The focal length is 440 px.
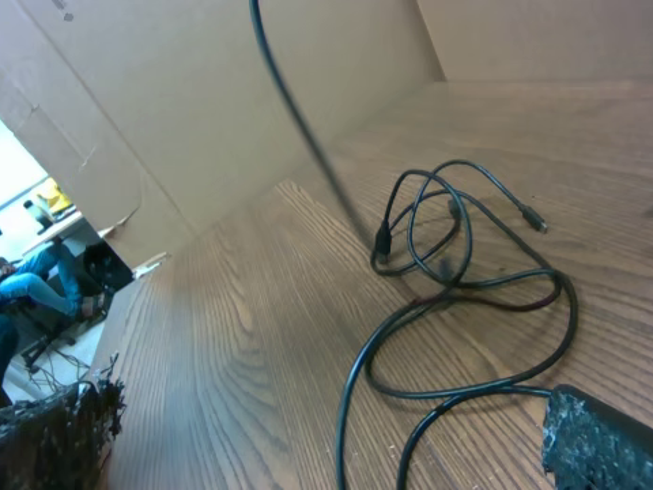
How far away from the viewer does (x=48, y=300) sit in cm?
343.2

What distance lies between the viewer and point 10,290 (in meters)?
3.262

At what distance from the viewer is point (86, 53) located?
2.519 ft

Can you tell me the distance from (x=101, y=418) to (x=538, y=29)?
71.3 centimetres

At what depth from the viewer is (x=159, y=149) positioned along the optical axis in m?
0.854

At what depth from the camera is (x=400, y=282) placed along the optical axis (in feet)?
1.431

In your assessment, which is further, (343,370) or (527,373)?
(343,370)

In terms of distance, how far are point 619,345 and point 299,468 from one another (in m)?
0.230

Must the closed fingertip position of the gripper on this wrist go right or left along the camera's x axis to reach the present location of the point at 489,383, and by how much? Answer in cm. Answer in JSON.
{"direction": "right", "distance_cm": 10.8}

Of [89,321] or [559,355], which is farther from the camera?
[89,321]

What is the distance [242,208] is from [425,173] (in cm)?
46.6

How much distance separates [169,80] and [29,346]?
11.936ft

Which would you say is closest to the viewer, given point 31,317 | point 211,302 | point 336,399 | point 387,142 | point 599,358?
point 599,358

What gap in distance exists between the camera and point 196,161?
34.69 inches

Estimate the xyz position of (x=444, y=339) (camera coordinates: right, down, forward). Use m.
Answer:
(0.093, 0.075, 0.348)

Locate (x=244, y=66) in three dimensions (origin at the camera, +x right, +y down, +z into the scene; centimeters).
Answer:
(-16.0, -34.8, 85.7)

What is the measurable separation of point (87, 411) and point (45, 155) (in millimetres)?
870

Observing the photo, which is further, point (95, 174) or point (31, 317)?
point (31, 317)

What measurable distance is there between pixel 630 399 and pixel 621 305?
72mm

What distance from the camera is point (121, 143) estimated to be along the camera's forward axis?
2.719 feet

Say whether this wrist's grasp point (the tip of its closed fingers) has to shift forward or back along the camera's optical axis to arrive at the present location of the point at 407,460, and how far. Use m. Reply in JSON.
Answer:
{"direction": "forward", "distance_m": 0.186}

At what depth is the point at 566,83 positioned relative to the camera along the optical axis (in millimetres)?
602

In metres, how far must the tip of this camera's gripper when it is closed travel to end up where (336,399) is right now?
0.277

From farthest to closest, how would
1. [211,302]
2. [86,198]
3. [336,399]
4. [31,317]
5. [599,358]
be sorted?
[31,317], [86,198], [211,302], [336,399], [599,358]

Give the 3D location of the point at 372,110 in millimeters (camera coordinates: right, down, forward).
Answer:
(101, -295, 968)

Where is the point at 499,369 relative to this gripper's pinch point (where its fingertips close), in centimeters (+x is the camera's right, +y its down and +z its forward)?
(11.7, 5.0, 20.4)

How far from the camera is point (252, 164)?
919 mm
